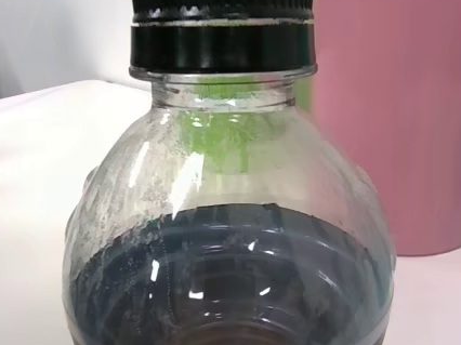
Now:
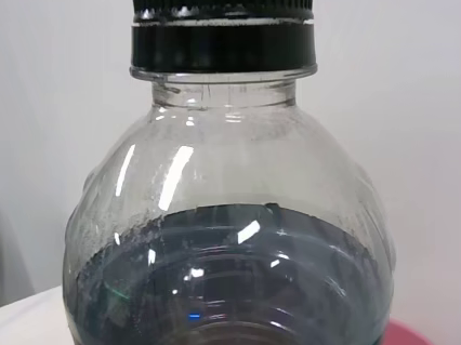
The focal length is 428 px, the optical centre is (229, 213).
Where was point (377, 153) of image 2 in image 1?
out of view
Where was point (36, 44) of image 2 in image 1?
out of view
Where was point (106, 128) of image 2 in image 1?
out of view
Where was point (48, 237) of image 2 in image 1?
[48, 41]
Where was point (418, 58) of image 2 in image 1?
out of view
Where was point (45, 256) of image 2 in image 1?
[46, 68]
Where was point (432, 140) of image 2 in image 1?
out of view
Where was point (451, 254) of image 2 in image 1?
out of view
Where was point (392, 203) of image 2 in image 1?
out of view
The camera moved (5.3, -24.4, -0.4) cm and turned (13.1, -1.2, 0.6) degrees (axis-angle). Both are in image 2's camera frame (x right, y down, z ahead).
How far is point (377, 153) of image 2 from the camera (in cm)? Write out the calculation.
Same point in image 1: out of view, so can't triangulate
Depth by eye ~ 41.2 cm
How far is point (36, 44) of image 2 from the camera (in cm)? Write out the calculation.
Same point in image 1: out of view, so can't triangulate
Depth by eye ~ 88.9 cm
